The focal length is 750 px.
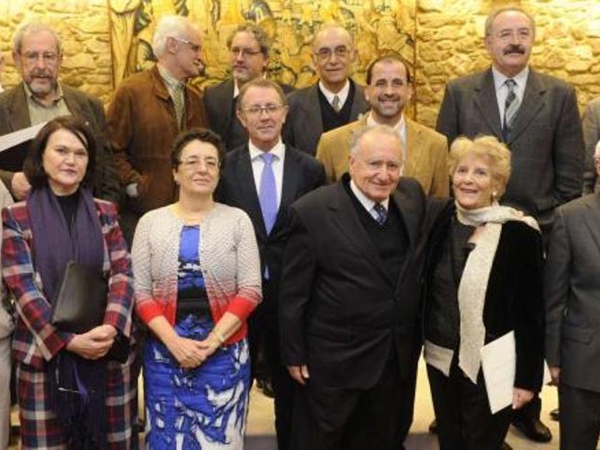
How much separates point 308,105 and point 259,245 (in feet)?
3.65

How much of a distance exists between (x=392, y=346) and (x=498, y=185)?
0.71 m

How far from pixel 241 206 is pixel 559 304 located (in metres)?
1.27

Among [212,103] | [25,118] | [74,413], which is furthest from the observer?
[212,103]

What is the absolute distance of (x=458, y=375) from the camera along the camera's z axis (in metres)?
2.78

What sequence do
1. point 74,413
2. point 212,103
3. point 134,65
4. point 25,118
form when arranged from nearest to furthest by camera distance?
point 74,413, point 25,118, point 212,103, point 134,65

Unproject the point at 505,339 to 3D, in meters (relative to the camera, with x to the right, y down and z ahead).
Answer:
(0.73, 0.40, 2.67)

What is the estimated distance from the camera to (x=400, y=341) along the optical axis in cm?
275

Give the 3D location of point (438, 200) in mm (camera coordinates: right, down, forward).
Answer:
(525, -93, 2864)

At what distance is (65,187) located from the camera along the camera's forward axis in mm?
2586

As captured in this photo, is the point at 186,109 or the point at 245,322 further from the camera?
the point at 186,109

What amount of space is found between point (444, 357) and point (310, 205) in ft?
2.46

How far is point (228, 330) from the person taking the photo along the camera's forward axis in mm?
2672

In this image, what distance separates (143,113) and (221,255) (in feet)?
4.02

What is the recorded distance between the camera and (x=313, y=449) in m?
2.83

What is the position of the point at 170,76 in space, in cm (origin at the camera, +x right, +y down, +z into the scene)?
(-64, -74, 370)

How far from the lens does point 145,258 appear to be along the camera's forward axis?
2680 mm

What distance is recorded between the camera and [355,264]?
2667 mm

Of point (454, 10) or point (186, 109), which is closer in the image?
point (186, 109)

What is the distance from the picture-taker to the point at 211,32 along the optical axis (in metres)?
6.31

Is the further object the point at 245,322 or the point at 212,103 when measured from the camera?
the point at 212,103

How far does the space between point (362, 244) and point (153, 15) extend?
4183 mm

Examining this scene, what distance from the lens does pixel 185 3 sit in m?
6.22
